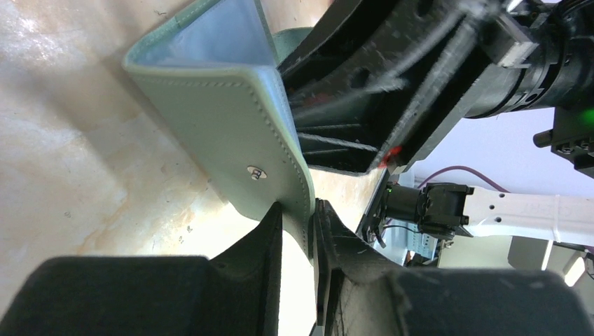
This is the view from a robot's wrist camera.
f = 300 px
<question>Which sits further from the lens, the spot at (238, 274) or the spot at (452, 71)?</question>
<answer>The spot at (452, 71).</answer>
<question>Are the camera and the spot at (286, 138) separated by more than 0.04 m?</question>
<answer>Yes.</answer>
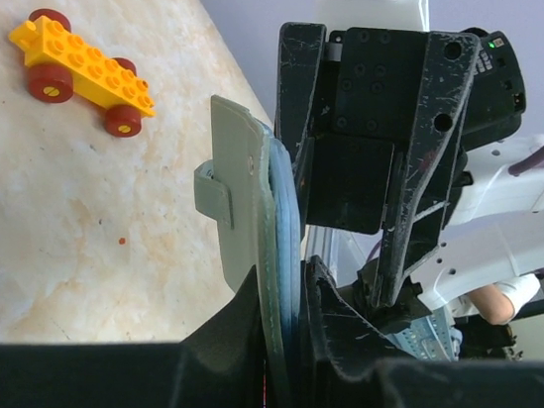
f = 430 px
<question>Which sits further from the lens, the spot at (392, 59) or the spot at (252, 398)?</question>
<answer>The spot at (392, 59).</answer>
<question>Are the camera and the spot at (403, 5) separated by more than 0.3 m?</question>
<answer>No.</answer>
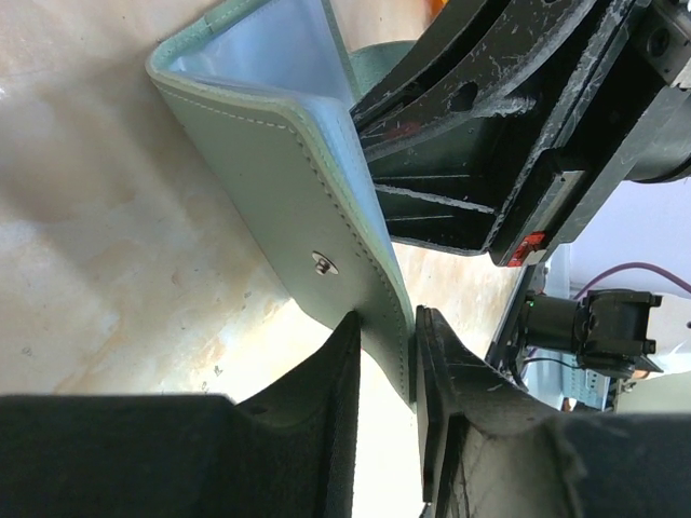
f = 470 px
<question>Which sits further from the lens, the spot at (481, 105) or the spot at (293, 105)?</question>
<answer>The spot at (481, 105).</answer>
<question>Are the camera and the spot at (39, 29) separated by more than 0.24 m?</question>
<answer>No.</answer>
